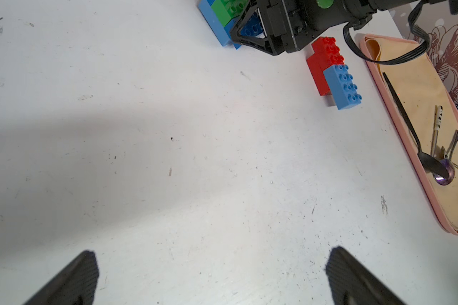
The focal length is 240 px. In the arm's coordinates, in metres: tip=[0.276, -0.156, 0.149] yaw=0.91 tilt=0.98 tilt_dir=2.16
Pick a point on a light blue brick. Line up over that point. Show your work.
Light blue brick: at (345, 85)
Going straight down, the gripper lands at: (141, 250)
Error right in the picture ~ 0.266 m
Error up in the picture ~ 0.203 m
Picture right, in the arm's axes = (cos(yaw), sin(yaw)) = (cos(0.91), sin(0.91)) = (0.614, 0.790)
Picture up, in the arm's axes = (-sin(yaw), cos(yaw)) = (-0.790, 0.614)
Move = error right * picture right + error up * picture up = 0.266 * (0.614, 0.790) + 0.203 * (-0.790, 0.614) = (0.003, 0.335) m
Target = tip + move = (0.276, -0.156) + (0.003, 0.335) = (0.279, 0.179) m
Distance to move = sqrt(0.003**2 + 0.335**2) = 0.335 m
Lined up before moving (within 0.02 m)? 0.335 >= 0.02, so no
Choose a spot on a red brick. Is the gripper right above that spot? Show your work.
Red brick: at (322, 59)
Going straight down, the gripper lands at: (141, 250)
Error right in the picture ~ 0.246 m
Error up in the picture ~ 0.249 m
Picture right, in the arm's axes = (cos(yaw), sin(yaw)) = (cos(0.91), sin(0.91)) = (0.614, 0.790)
Picture up, in the arm's axes = (-sin(yaw), cos(yaw)) = (-0.790, 0.614)
Move = error right * picture right + error up * picture up = 0.246 * (0.614, 0.790) + 0.249 * (-0.790, 0.614) = (-0.046, 0.347) m
Target = tip + move = (0.276, -0.156) + (-0.046, 0.347) = (0.230, 0.191) m
Distance to move = sqrt((-0.046)**2 + 0.347**2) = 0.350 m
Lined up (within 0.02 m)? 0.350 >= 0.02, so no
